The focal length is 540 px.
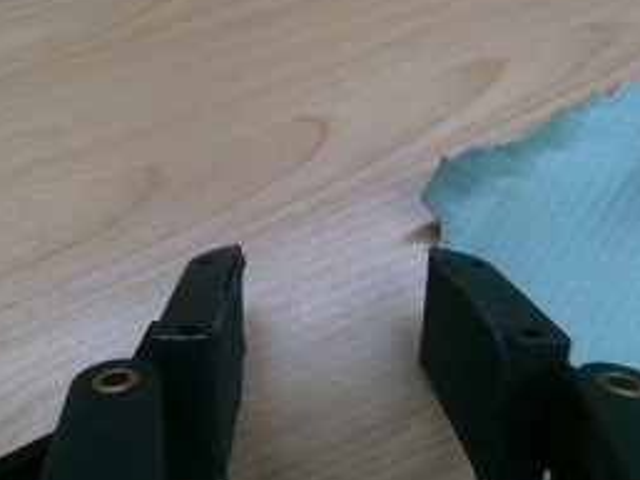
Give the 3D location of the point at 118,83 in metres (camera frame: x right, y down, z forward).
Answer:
(-0.054, -0.042, 0.142)

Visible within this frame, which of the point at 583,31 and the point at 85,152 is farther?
the point at 583,31

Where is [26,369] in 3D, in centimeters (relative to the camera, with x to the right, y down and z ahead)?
(-6.1, 2.7, 10.6)

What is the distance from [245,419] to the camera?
0.10 meters

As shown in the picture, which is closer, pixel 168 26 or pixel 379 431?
pixel 379 431

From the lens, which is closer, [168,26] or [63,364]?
[63,364]

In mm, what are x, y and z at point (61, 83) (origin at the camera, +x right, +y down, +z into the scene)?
(-69, -42, 141)

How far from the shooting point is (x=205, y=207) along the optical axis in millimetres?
125

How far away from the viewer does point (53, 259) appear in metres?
0.12

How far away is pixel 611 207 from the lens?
0.13m

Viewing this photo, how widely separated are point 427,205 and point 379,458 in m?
0.06

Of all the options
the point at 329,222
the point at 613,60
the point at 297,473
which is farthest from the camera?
the point at 613,60

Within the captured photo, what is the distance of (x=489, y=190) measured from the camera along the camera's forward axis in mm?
130

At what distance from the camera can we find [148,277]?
0.382 feet

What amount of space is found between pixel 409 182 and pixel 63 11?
11.2 cm

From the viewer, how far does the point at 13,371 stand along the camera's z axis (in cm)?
10.6

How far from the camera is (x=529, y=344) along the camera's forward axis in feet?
0.22

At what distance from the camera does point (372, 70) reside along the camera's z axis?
14.6cm

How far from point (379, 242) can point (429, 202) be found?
16mm

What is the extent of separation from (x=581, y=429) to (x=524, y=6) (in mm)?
133

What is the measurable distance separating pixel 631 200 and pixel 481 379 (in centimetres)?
7.9

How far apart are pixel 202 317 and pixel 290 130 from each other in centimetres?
7.4

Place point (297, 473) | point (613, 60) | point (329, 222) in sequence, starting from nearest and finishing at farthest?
point (297, 473), point (329, 222), point (613, 60)
